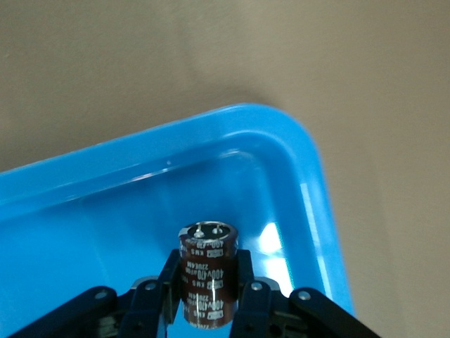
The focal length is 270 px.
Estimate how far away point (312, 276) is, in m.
0.153
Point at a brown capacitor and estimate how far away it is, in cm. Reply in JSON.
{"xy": [207, 270], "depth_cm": 12.8}
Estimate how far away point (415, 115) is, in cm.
16.1
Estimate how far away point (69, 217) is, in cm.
15.8
